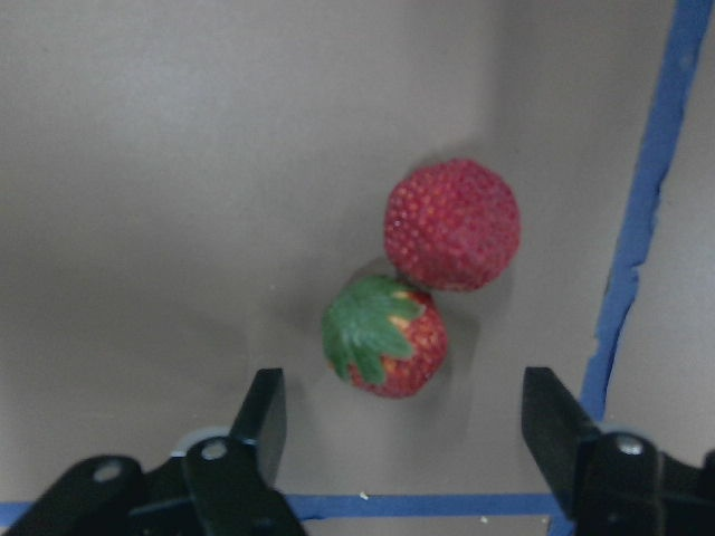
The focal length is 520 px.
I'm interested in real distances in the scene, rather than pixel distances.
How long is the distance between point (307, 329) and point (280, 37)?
0.078m

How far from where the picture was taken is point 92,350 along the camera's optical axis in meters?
0.149

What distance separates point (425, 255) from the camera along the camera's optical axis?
0.410 feet

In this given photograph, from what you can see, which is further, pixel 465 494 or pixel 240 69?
pixel 465 494

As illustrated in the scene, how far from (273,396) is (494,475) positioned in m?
0.088

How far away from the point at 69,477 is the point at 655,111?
0.520ft

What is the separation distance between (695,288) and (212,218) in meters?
0.143

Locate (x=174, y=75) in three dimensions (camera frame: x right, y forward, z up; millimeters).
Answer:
(-46, 124, 45)

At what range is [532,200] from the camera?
142 mm

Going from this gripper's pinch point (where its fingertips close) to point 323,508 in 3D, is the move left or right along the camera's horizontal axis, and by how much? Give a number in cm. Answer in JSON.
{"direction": "left", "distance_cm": 2.6}

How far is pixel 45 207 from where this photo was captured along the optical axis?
133 millimetres

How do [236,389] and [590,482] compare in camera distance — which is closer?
[590,482]

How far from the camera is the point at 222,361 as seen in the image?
0.153 metres

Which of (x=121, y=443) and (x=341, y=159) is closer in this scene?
(x=341, y=159)

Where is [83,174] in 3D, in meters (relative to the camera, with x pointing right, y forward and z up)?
(-0.071, 0.131, 0.023)

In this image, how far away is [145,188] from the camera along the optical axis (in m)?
0.133

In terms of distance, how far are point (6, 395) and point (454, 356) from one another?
0.437 ft

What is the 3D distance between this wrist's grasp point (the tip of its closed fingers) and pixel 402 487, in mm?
40

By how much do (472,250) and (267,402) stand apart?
0.063m

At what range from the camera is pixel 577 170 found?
0.140 meters

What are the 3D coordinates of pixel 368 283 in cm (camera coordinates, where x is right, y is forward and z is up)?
(0.0, 13.5, -0.4)

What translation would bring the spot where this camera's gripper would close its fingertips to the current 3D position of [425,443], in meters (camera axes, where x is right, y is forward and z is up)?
(0.008, 0.011, -0.019)

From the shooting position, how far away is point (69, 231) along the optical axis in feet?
0.446

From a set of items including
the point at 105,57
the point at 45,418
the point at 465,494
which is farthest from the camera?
the point at 465,494

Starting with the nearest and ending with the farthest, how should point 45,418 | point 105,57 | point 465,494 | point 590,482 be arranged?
1. point 590,482
2. point 105,57
3. point 45,418
4. point 465,494

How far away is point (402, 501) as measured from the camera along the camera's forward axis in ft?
0.585

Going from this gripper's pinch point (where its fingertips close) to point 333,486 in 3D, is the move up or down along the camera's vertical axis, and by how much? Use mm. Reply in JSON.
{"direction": "down", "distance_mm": 35}
